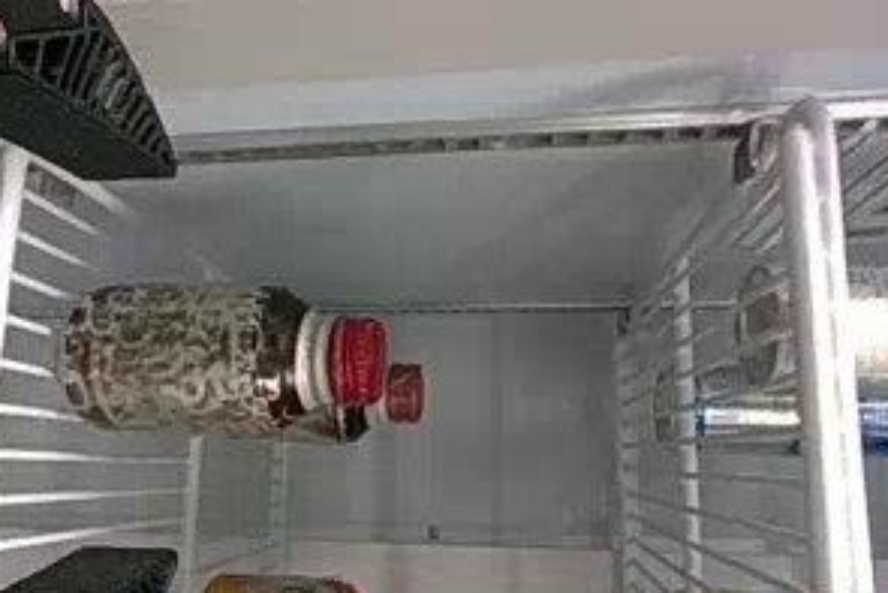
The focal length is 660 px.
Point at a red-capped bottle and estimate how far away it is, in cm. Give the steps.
Location: (212, 356)
Opposite edges: (62, 351), (383, 367)
Size in pixels = sqrt((383 - 62)^2 + (367 - 351)^2) = 321 px
Actual size: about 13.2 cm
Depth = focal length * actual size / size in pixels = 660 * 13.2 / 321 = 27.1 cm
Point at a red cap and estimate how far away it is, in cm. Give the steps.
Location: (359, 338)
Opposite edges: (354, 405), (359, 321)
Size in pixels = sqrt((359 - 354)^2 + (405 - 321)^2) = 84 px
Actual size: about 3.5 cm
Depth = focal length * actual size / size in pixels = 660 * 3.5 / 84 = 27.5 cm
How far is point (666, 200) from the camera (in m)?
0.31
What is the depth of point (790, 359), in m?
0.22
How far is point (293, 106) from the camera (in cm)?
24.2
